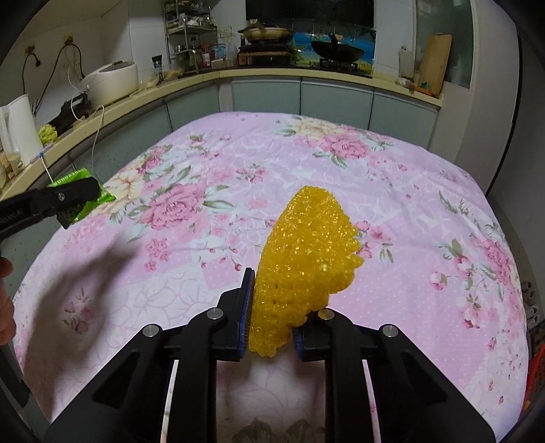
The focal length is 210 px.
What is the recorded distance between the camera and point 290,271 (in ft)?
0.227

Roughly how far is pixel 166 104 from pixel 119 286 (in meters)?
0.739

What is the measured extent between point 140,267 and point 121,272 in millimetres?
23

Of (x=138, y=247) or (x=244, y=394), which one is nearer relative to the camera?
(x=244, y=394)

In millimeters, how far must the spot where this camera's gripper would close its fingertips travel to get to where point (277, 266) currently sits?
59

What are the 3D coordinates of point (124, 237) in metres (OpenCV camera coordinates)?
(-0.160, 0.015, 0.189)

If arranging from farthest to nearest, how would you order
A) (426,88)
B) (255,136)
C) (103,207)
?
(426,88) → (255,136) → (103,207)

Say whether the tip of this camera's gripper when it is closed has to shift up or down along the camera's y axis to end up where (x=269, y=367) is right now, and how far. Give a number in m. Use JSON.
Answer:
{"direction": "down", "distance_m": 0.054}

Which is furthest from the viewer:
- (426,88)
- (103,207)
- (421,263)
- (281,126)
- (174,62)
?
(174,62)

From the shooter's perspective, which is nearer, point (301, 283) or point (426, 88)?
point (301, 283)

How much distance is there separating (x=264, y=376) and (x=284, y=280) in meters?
0.085

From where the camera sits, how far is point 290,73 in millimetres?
835

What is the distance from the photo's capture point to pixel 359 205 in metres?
0.216

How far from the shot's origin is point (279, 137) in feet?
1.095

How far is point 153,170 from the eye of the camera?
0.283 m

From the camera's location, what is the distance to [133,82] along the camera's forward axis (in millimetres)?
665

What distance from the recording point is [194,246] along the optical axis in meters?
0.181

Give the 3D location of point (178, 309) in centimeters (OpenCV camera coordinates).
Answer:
(-7.0, 6.5, 13.7)

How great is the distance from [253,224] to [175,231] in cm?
8.0

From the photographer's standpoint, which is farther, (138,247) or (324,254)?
(138,247)

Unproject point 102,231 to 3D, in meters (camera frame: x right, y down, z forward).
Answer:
(-0.209, 0.009, 0.197)

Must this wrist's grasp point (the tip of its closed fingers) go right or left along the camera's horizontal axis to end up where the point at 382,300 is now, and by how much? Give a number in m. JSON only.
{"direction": "right", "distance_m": 0.085}

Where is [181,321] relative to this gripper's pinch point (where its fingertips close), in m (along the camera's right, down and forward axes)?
(-0.066, 0.034, 0.001)

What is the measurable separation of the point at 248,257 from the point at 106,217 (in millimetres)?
204

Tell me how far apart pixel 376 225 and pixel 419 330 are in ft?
0.371

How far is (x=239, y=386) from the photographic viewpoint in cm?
10.1

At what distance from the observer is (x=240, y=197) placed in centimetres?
22.8
